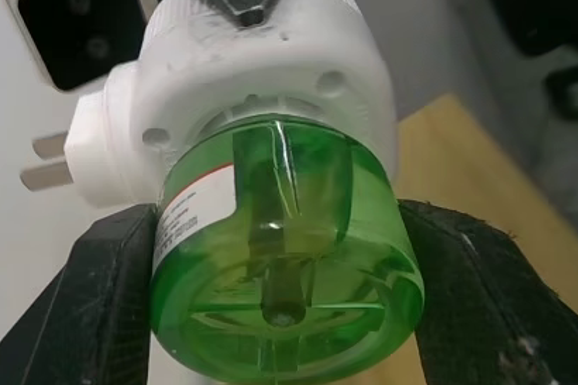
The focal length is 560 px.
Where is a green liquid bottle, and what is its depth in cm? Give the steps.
Location: (286, 285)
Endpoints: (155, 251), (412, 251)
Size in the image = 412 - 155 = 257 px
Real size ≈ 3.7 cm
Distance = focal length × real size / size in the image = 560 × 3.7 / 257 = 8.1 cm
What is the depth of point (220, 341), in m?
0.086
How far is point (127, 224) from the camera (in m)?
0.086
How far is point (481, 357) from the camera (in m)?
0.068
